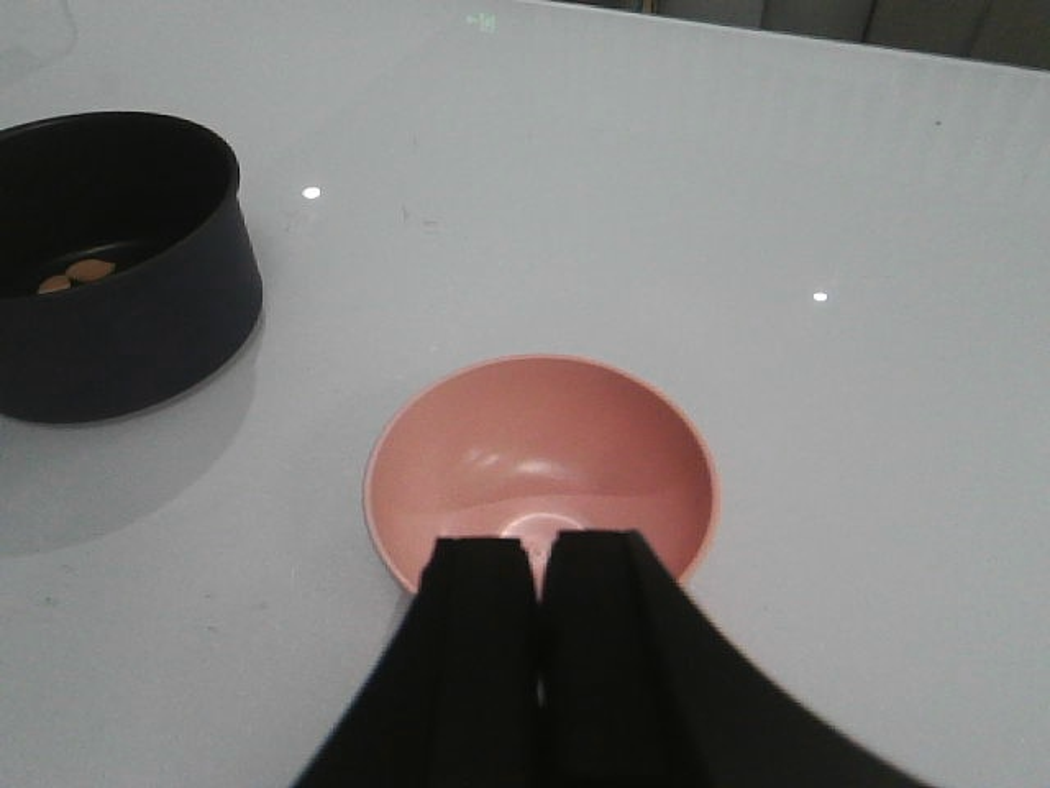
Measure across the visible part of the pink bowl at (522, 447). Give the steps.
True size ≈ 14.9 cm
Edge pixels: (366, 478), (711, 463)
Size in the image = √((711 - 366)² + (478 - 463)²) = 345 px
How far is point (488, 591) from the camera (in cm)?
9.7
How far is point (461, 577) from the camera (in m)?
0.100
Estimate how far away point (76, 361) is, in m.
0.393
